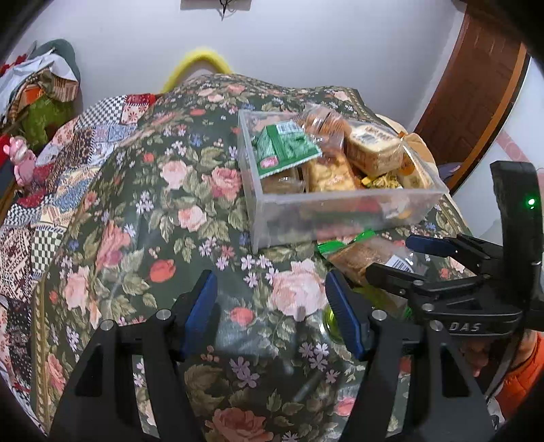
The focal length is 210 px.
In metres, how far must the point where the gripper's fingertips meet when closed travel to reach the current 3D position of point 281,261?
0.065

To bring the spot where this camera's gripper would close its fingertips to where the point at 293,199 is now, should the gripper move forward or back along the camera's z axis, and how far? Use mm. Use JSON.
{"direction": "forward", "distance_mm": 19}

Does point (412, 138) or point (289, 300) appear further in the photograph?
point (412, 138)

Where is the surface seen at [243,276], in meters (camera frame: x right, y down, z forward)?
(-0.027, 0.052, 0.187)

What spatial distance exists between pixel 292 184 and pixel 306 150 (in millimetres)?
32

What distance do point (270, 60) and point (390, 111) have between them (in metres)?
1.308

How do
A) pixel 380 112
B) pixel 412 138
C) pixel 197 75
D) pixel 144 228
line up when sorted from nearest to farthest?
1. pixel 144 228
2. pixel 412 138
3. pixel 197 75
4. pixel 380 112

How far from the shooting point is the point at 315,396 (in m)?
0.120

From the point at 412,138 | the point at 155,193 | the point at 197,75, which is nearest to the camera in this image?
the point at 155,193

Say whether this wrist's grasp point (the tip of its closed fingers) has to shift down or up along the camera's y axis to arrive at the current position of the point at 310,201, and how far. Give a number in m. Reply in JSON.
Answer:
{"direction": "up", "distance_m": 0.048}

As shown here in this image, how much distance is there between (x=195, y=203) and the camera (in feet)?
0.770

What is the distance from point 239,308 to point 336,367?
99 mm

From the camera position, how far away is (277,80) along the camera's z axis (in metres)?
1.234

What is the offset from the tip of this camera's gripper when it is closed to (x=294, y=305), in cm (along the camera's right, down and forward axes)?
(2.0, 3.9, 3.8)

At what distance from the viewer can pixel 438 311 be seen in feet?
0.251

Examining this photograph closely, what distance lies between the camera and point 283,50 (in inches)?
41.09

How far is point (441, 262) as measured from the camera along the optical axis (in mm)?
213

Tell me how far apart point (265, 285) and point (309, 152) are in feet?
0.401

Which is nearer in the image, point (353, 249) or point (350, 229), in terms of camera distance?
point (353, 249)

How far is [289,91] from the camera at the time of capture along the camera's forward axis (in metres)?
0.617

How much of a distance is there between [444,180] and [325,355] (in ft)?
5.909

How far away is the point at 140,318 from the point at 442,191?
35.7cm

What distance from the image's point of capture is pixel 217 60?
997 mm

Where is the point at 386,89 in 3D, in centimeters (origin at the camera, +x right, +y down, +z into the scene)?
(102.6, -117.3, 141.3)

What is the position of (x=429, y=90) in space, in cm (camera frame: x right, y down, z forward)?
(163.4, -133.9, 138.7)

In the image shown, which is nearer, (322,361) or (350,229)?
(322,361)

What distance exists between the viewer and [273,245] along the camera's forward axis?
0.206 meters
